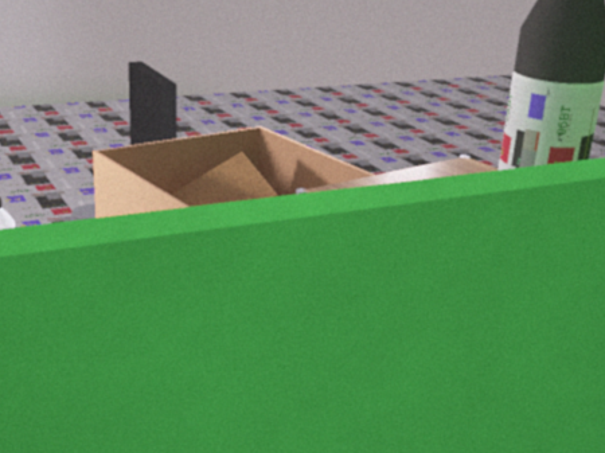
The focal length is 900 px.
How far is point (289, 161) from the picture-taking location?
1437 millimetres

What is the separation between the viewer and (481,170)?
1023 mm

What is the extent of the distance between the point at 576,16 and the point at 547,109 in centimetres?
7.6

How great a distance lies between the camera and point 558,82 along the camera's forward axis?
751 mm

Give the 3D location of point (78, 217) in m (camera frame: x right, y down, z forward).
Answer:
(-0.351, -0.015, 1.399)

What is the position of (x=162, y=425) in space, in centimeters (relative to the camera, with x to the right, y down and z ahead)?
(-4.5, 6.4, 28.3)

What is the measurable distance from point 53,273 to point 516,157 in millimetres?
602

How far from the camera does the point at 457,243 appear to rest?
314mm

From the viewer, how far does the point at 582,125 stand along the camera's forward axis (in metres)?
0.767

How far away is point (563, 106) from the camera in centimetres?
75.7

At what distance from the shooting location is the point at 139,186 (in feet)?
3.995

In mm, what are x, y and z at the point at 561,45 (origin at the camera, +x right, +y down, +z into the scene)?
(209, -146, 741)

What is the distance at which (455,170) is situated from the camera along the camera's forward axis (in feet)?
3.337

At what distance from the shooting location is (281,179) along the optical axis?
146.3cm
